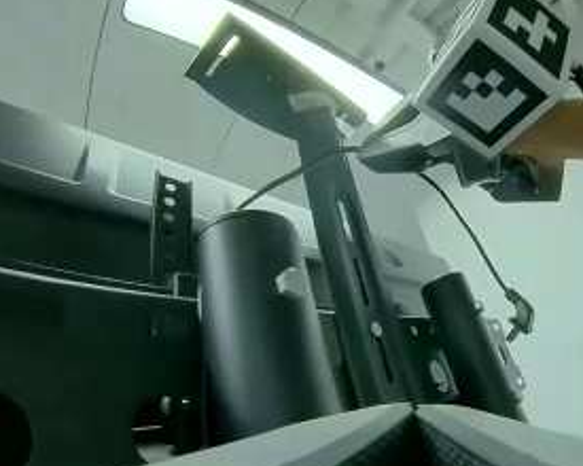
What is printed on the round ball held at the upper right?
It's a cube, not a ball, with black-and-white square patterns.
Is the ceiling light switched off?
No, the ceiling light is glowing brightly.
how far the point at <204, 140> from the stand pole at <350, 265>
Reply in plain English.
It's about 170.3 centimetres.
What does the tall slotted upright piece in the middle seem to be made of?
It seems to be made of dark painted metal.
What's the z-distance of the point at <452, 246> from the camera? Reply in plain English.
Around 152.0 centimetres.
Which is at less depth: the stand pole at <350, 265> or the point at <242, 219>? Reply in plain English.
The closer one is the point at <242, 219>.
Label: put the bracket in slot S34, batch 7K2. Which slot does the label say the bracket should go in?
The label says the bracket should go in slot S34.
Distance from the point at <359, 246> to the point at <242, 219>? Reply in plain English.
Looks like 14.6 centimetres.
